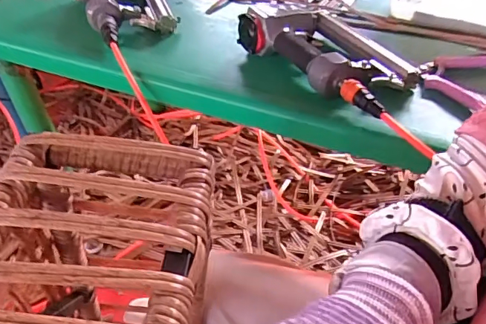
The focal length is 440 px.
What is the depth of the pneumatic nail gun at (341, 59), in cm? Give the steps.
Opposite edges: (253, 7), (396, 88)
Actual size ≈ 23.8 cm
Size in pixels = √((396 - 253)² + (88 - 7)²) = 164 px
Depth = focal length · actual size / size in pixels = 440 · 23.8 / 164 = 63.9 cm
